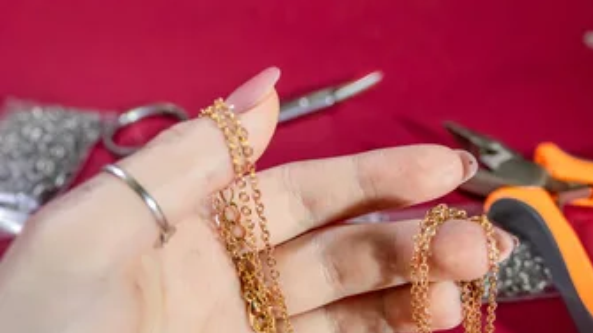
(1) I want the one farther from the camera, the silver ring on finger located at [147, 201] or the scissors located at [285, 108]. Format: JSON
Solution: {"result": "scissors"}
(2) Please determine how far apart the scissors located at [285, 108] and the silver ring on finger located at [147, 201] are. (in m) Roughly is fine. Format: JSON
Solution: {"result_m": 0.19}
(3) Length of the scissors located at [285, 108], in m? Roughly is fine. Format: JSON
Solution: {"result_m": 0.10}
